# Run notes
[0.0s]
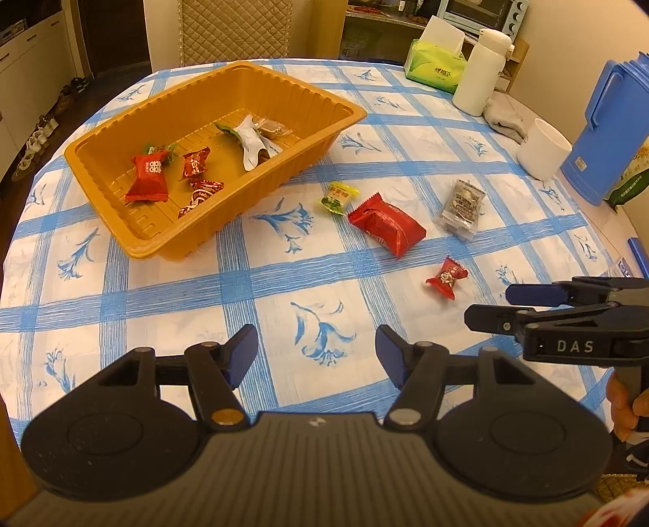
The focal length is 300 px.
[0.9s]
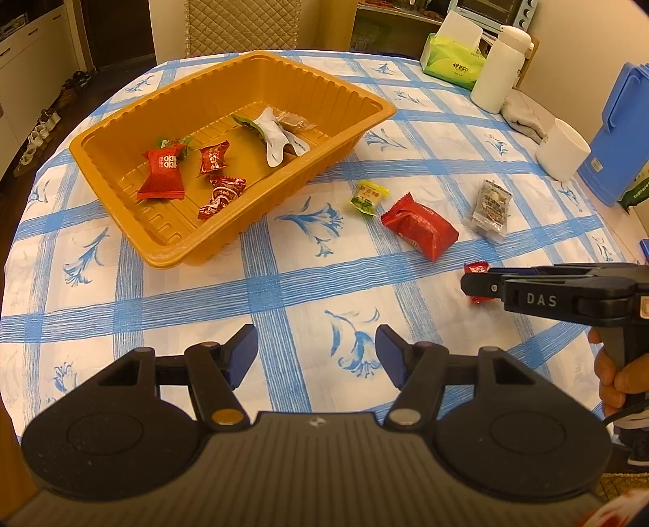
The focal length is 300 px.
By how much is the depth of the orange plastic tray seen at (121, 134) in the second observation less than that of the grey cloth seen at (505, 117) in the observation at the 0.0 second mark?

8.3 inches

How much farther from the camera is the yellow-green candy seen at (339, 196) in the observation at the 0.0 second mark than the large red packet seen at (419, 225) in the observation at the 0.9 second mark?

1.9 inches

